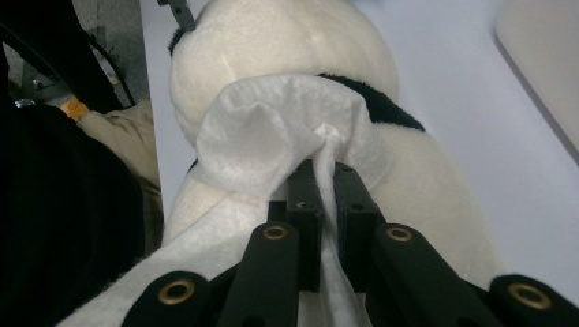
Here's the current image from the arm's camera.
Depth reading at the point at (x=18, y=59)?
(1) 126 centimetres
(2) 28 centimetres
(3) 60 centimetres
1
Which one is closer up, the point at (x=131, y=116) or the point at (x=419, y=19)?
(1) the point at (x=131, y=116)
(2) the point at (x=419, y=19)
2
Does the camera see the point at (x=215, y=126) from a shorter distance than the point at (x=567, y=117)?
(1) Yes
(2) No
1
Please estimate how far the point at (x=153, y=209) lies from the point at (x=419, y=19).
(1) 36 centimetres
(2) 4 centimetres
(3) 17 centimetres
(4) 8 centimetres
1
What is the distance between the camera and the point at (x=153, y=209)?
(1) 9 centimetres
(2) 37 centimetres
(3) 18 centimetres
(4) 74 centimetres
2
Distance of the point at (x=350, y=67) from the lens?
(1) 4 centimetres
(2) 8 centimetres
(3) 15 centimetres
3
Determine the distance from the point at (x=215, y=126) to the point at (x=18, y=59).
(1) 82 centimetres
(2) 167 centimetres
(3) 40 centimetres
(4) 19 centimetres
2
